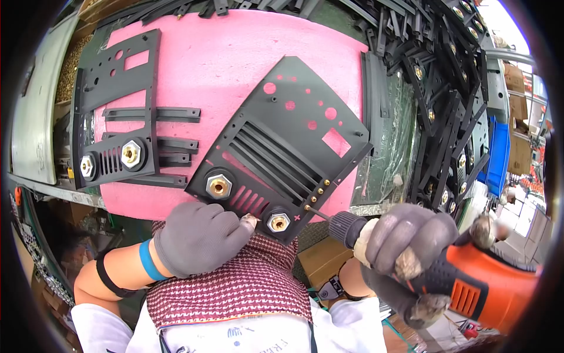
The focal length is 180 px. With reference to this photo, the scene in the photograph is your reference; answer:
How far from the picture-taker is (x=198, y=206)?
0.558ft

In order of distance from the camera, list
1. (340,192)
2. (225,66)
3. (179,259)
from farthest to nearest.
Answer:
(340,192)
(225,66)
(179,259)

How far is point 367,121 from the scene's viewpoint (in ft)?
0.763

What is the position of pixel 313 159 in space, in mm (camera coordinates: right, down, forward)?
(38, -20, 217)

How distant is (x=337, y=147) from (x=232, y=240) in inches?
6.86

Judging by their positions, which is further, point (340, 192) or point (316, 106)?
point (340, 192)

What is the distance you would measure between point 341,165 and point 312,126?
0.068m

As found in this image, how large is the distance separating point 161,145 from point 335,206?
25.5 cm

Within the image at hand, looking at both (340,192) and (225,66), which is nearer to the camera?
(225,66)

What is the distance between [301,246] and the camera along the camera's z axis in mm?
429

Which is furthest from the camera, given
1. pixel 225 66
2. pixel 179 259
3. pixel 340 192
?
pixel 340 192

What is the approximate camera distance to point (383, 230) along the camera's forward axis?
0.106 meters

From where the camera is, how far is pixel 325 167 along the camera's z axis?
22.4 centimetres

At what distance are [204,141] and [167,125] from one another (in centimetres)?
5.2

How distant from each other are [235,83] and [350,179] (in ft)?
0.669

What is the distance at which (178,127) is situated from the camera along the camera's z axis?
179 millimetres

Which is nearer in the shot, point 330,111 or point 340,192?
point 330,111

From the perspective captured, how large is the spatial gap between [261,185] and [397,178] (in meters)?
0.243

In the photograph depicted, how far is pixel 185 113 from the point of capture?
0.170 metres

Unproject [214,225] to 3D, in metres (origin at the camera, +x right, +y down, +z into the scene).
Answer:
(-0.064, 0.047, 0.158)

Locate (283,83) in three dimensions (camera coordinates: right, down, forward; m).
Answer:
(0.001, -0.097, 0.172)

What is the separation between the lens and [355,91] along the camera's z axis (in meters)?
0.214

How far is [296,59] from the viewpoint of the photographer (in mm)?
163
